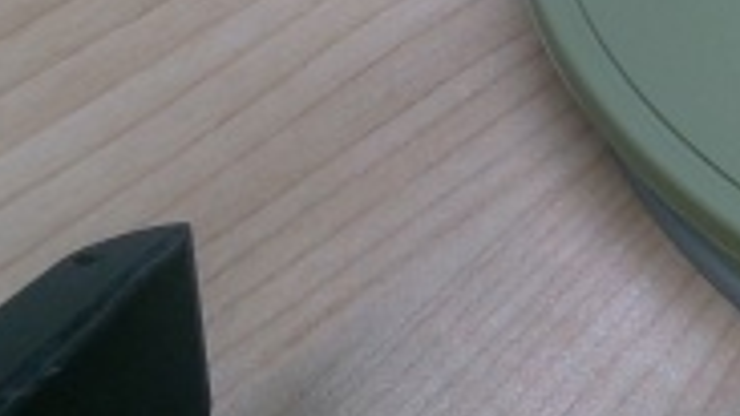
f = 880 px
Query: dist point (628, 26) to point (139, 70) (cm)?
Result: 7.8cm.
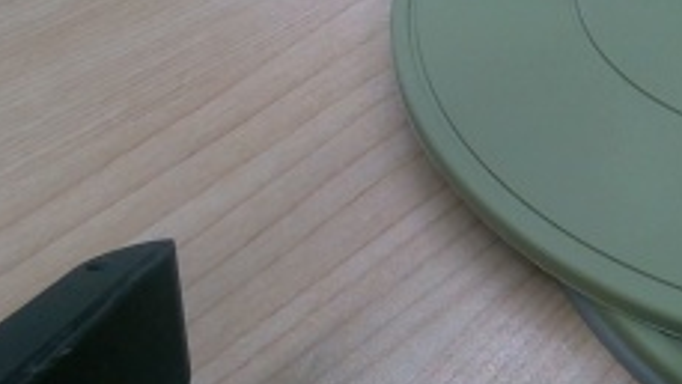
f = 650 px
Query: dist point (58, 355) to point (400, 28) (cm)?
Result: 9.2cm.
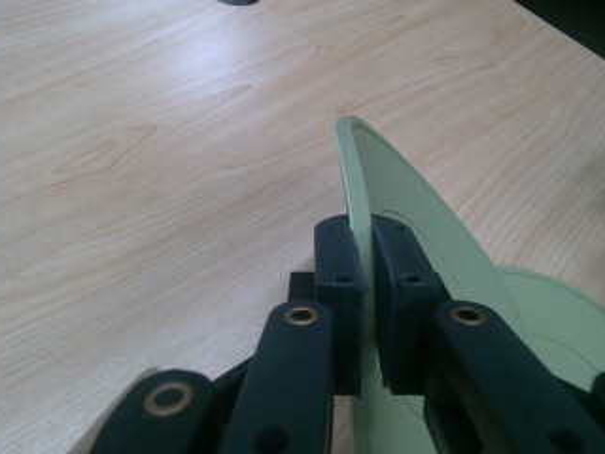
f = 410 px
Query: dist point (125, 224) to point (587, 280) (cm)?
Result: 26.4cm.
